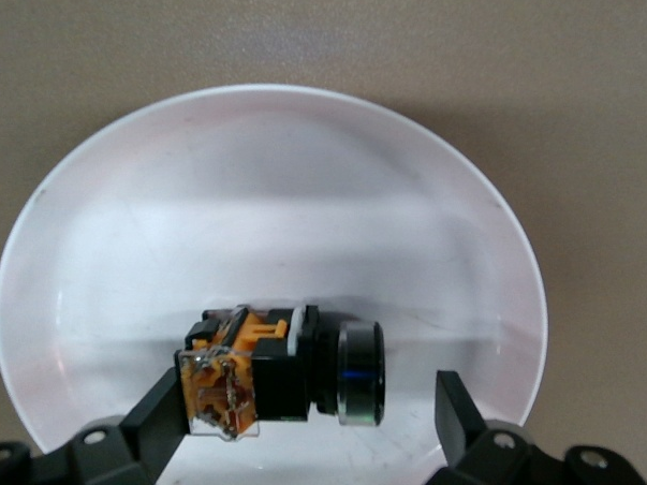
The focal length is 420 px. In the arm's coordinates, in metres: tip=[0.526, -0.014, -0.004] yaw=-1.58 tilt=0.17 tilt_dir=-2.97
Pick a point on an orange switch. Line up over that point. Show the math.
Orange switch: pixel (281, 372)
Going straight down, the gripper lands at: (317, 380)
Offset right in the picture ≈ -0.010 m
Offset up in the picture ≈ 0.022 m
Picture right, in the arm's axes = (cos(yaw), sin(yaw)) = (cos(-1.58), sin(-1.58)) = (-0.009, -1.000)
Picture up, in the arm's axes = (-sin(yaw), cos(yaw)) = (1.000, -0.009)
Move = offset right × picture right + offset up × picture up = -0.010 × (-0.009, -1.000) + 0.022 × (1.000, -0.009) = (0.022, 0.010) m
Goal = tip + move = (0.526, -0.014) + (0.022, 0.010) = (0.548, -0.004) m
Length of the move = √(0.022² + 0.010²) = 0.024 m
Lined up before the move (within 0.02 m)? 0.024 ≥ 0.02, so no
